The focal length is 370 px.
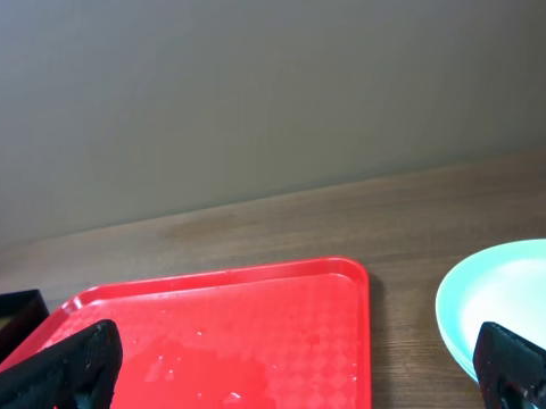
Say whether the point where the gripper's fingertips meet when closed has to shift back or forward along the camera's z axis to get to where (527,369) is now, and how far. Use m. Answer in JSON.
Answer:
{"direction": "back", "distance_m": 0.024}

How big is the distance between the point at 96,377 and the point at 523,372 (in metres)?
0.093

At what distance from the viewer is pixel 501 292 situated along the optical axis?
0.994 ft

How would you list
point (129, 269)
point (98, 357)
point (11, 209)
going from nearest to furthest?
point (98, 357), point (129, 269), point (11, 209)

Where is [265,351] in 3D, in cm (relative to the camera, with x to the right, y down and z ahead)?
(-0.6, 13.4, 33.7)

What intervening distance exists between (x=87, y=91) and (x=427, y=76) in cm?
54.9

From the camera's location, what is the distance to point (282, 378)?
1.000 ft

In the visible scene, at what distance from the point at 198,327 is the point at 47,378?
342 millimetres

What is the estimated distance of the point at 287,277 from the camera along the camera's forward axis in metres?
0.425

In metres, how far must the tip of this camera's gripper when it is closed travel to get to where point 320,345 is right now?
0.247

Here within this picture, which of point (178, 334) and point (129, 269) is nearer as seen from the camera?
point (178, 334)

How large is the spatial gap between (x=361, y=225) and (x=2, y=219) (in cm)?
77.0

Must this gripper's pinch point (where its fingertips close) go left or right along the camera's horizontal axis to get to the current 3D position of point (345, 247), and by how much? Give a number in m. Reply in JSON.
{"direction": "right", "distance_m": 0.083}

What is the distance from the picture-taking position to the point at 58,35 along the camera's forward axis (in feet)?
1.973

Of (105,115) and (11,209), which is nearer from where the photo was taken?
(105,115)

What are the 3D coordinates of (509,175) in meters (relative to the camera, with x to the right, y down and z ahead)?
(0.324, -0.040, 0.482)

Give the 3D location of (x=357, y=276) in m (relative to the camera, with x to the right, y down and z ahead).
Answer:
(0.089, 0.075, 0.381)

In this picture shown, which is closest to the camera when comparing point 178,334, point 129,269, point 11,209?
point 178,334

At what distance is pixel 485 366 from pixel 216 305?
14.19 inches

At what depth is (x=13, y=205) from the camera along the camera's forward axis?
0.797 metres

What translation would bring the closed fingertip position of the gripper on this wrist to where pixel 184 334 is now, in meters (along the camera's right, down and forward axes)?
(-0.098, 0.102, 0.298)

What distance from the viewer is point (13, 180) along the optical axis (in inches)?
30.08

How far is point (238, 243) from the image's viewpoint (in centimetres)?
54.3

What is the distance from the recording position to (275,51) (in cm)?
54.7

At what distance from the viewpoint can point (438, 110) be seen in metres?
0.541

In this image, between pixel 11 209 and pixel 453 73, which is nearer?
pixel 453 73

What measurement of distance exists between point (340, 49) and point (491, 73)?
21.9 cm
